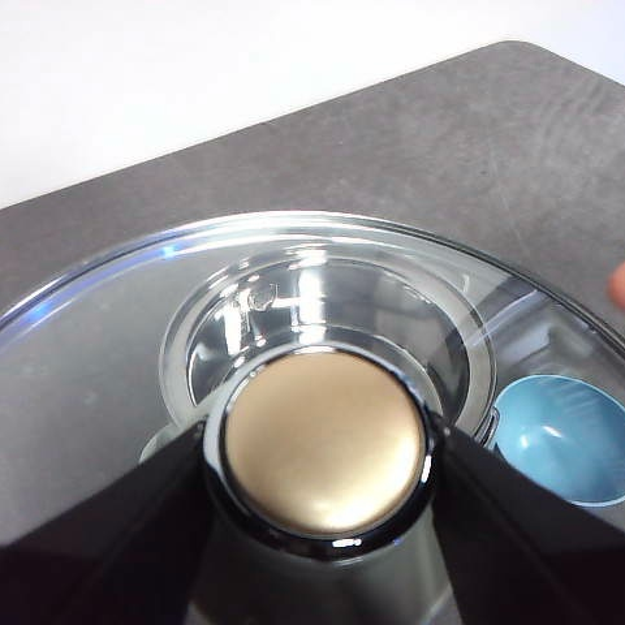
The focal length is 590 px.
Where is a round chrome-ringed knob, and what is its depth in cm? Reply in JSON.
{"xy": [324, 439], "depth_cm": 10.3}
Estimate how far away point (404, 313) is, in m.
0.205
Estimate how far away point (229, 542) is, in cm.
11.2
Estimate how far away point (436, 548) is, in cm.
11.9
